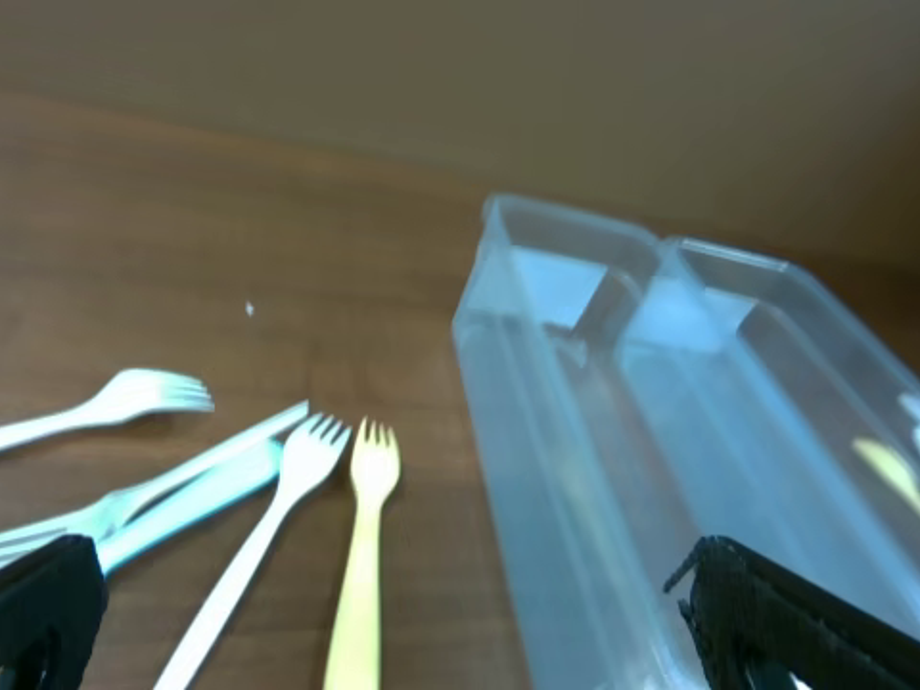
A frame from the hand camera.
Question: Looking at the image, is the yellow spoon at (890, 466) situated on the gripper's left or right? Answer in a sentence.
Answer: To line up with the yellow spoon at (890, 466), the gripper must shift right.

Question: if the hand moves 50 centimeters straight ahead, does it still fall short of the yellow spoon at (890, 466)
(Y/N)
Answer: N

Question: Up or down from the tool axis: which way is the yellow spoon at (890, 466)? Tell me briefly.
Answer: It's down in the gripper's frame.

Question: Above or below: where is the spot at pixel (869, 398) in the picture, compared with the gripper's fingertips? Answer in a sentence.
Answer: The spot at pixel (869, 398) appears above the gripper's fingertips in the picture.

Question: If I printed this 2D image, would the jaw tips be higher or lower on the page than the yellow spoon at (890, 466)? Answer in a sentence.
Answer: In the 2D image, the jaw tips appear lower than the yellow spoon at (890, 466).

